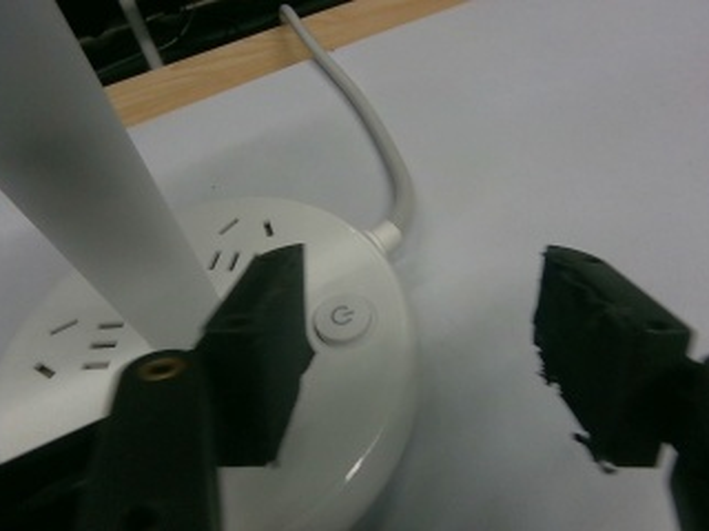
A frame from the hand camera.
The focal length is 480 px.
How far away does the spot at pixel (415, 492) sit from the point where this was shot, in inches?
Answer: Close to 5.2 inches.
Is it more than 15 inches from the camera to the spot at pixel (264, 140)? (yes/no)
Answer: no
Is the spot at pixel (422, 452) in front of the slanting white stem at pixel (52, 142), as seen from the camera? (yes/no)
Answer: no
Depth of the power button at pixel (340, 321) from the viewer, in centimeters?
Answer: It's roughly 13.4 centimeters from the lens.
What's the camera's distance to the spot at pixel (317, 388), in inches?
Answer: Maybe 4.9 inches.
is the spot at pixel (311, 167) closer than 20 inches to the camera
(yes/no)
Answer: yes
